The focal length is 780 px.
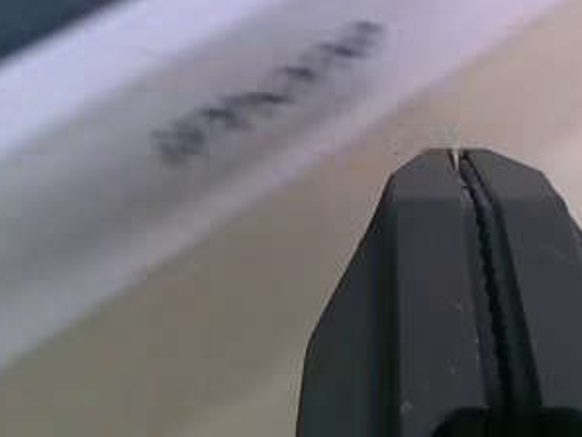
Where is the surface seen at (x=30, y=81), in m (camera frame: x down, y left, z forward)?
(-0.015, 0.028, 0.086)

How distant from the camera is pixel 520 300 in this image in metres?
0.06

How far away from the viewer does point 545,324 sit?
6.3cm

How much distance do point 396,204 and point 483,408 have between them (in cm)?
2.5

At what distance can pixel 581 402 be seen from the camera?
0.188ft

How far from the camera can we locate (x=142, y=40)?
0.09 meters

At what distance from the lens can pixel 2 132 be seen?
0.279ft

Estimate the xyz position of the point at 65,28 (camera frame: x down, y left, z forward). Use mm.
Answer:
(-21, 25, 88)

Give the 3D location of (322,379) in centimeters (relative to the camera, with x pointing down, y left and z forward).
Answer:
(1.3, -0.3, 6.7)

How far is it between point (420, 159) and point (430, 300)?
0.03m

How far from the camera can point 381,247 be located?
74mm

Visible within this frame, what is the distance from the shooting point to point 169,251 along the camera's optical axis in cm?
12.1

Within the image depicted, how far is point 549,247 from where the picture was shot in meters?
0.07

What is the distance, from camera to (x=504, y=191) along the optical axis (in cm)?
7.7
